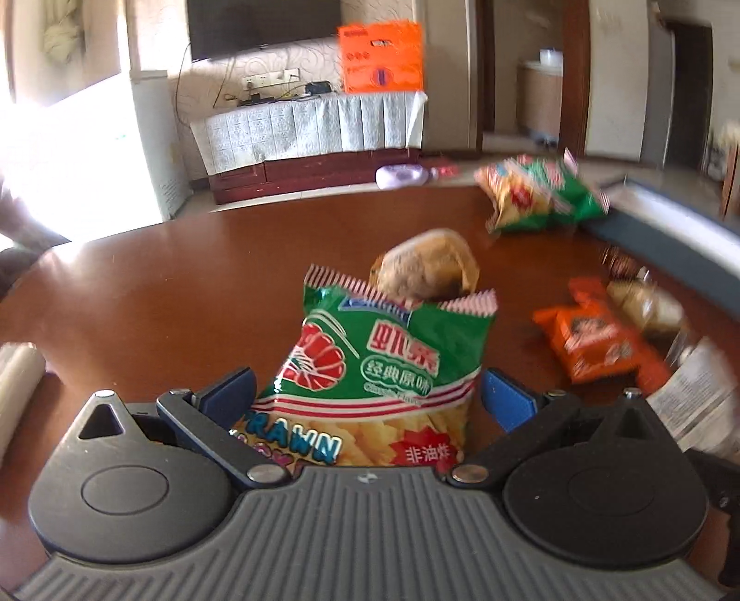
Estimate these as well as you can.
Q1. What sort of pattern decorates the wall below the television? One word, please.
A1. Swirls

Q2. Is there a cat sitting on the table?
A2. No, there's no cat.

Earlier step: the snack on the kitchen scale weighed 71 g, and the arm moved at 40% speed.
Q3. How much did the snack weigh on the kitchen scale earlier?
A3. The snack weighed 71 g.

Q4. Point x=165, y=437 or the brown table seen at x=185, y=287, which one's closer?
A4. Point x=165, y=437

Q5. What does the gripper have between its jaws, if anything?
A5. A green prawn snack bag

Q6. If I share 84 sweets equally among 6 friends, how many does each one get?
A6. Each friend gets 14 sweets.

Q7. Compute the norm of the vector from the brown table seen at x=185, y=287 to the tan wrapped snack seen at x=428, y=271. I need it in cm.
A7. Approx. 21.9 cm

